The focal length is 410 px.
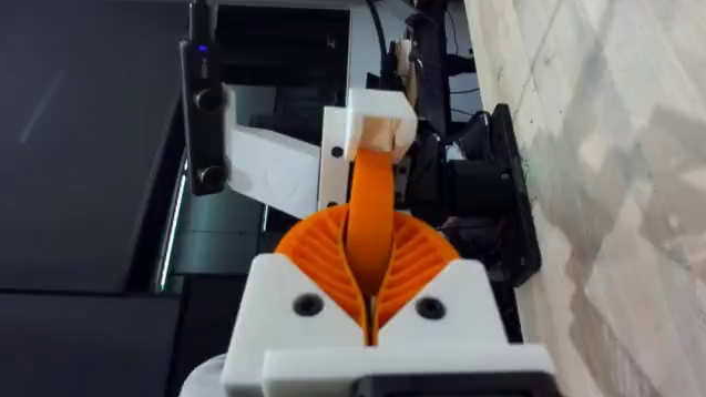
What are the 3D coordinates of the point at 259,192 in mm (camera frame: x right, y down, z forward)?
(-69, -5, 303)

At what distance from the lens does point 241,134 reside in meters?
0.30

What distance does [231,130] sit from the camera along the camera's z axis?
0.974 ft

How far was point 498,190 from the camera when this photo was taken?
40.9 centimetres

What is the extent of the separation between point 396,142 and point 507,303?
0.35m

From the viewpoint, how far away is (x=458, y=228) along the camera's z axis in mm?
464

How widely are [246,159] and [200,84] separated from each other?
6.0cm

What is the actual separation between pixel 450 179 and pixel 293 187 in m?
0.18

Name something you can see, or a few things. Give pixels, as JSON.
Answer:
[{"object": "thin orange blade", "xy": [372, 221]}]

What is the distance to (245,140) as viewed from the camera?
297 millimetres

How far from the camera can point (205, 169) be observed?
300mm

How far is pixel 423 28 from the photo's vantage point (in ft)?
3.26

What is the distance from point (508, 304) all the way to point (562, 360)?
0.384 feet

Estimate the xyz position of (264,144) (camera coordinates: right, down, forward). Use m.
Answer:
(-0.064, -0.039, 0.293)

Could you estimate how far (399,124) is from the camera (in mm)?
156
